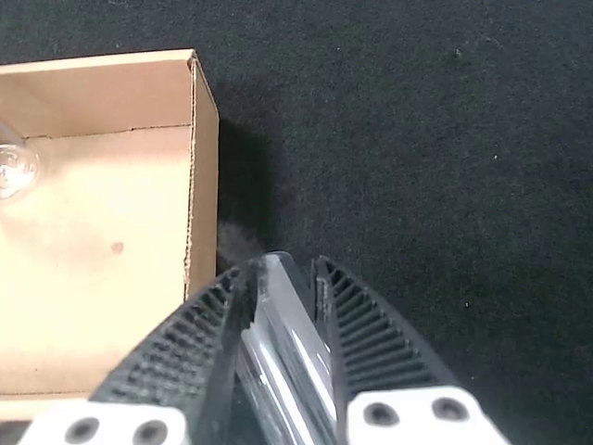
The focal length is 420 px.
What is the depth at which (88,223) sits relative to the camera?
0.221 meters

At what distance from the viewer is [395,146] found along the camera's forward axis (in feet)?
0.710

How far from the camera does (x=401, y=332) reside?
9.9 cm

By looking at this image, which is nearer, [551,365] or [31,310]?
[551,365]

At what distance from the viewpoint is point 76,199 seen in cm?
22.6

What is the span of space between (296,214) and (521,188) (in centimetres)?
10.8

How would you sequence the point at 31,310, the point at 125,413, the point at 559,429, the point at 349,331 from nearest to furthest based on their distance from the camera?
1. the point at 125,413
2. the point at 349,331
3. the point at 559,429
4. the point at 31,310

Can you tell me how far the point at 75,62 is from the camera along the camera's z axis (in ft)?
0.629

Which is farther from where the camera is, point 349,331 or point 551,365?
point 551,365

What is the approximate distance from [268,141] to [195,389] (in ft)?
0.523

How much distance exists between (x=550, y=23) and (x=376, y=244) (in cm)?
15.8

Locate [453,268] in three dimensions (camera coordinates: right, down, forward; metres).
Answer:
(0.075, 0.024, 0.193)

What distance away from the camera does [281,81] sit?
9.34 inches

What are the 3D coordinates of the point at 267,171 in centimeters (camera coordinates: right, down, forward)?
(-1.2, -2.4, 22.0)

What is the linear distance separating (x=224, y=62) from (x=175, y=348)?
192 mm

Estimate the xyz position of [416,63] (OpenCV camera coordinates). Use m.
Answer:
(0.069, -0.084, 0.231)

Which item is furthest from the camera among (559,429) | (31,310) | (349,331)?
(31,310)

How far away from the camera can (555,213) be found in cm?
19.6

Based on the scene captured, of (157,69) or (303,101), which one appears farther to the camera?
(303,101)

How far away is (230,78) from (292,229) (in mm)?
99

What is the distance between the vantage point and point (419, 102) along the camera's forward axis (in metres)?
0.223

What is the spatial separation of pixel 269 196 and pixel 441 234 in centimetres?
8.6

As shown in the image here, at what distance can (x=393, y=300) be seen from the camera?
192mm
